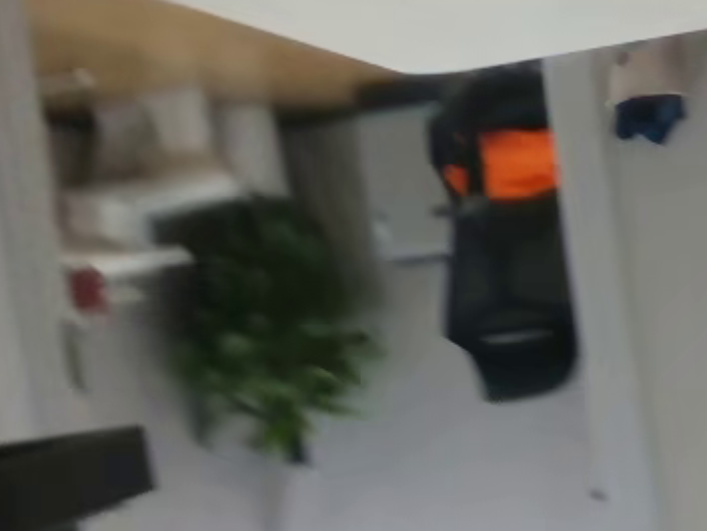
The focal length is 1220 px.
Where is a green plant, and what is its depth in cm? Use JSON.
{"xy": [269, 351], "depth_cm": 451.3}
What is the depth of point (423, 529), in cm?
450.4
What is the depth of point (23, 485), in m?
0.43
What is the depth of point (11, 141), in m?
1.81
